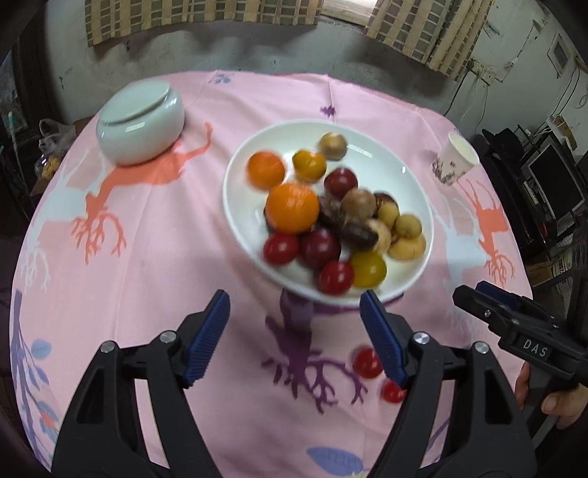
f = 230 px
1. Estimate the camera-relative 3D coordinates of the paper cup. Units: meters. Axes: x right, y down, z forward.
(0.259, -0.122, 0.272)
